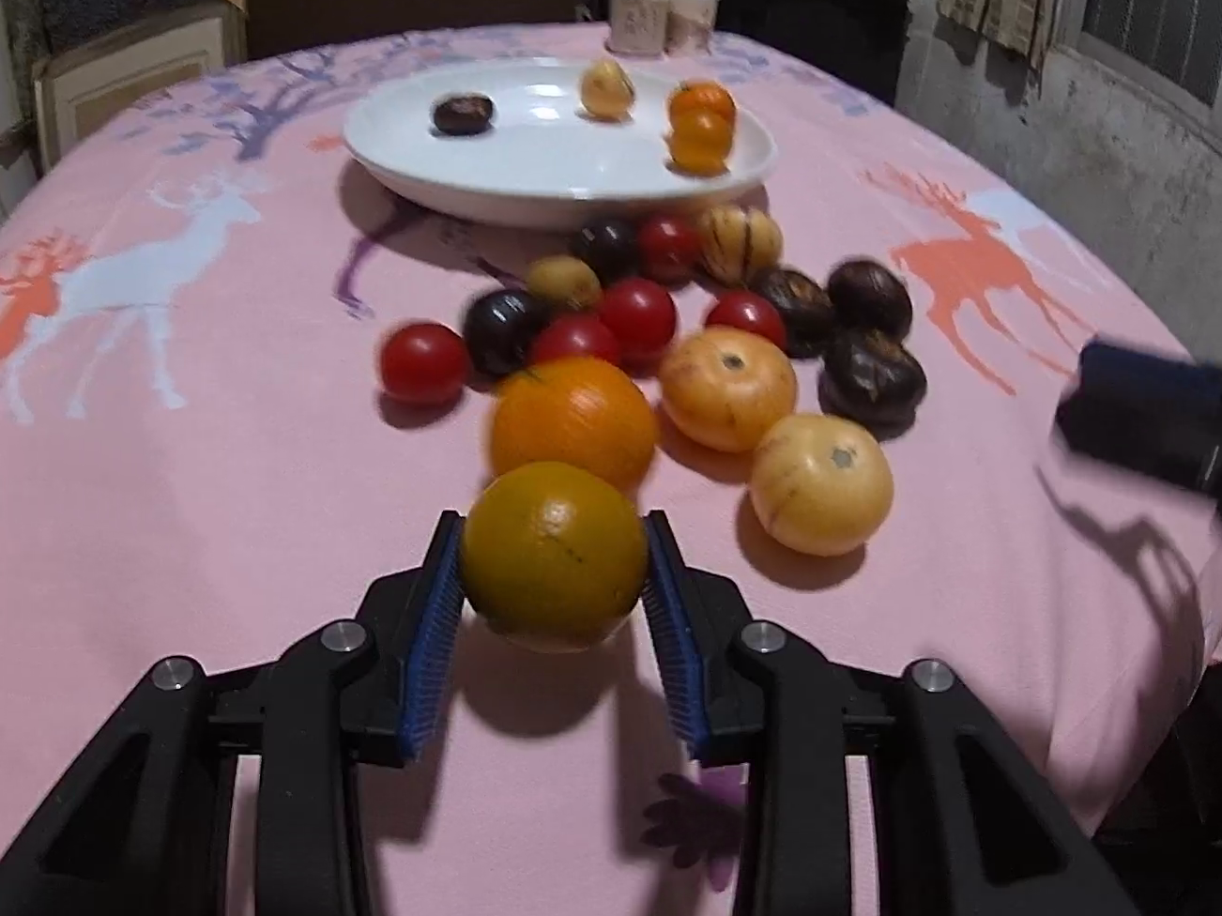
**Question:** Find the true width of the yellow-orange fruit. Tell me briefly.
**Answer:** A gripper closing on the yellow-orange fruit needs an opening of about 35 mm.

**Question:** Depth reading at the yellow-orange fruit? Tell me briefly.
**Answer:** The yellow-orange fruit lies at roughly 95 mm from the camera.

